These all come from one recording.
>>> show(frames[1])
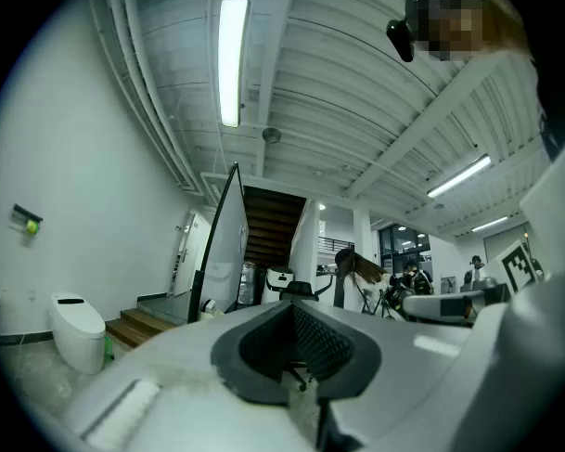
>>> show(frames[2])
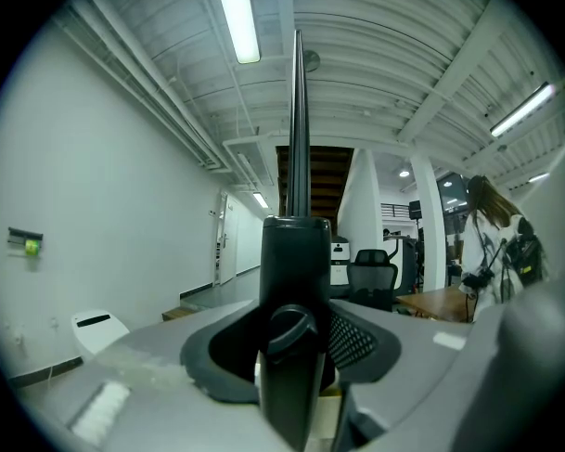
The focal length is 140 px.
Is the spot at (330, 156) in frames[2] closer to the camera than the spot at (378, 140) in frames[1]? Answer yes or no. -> No.
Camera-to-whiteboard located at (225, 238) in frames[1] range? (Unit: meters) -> ~0.73 m.
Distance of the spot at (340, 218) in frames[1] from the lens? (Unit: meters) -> ~3.37 m.
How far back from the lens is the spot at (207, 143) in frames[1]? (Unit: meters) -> ~1.80 m.
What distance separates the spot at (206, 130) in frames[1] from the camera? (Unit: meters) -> ~1.59 m.
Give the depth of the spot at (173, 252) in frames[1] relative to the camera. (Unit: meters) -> ~2.50 m.
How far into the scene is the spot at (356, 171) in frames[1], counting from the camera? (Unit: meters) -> ~1.97 m.
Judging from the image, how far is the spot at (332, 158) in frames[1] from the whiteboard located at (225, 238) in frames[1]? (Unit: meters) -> ~1.82 m.
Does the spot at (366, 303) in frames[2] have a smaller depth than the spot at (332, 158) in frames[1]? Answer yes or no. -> Yes.
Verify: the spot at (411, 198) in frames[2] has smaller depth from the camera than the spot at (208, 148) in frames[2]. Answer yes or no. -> No.
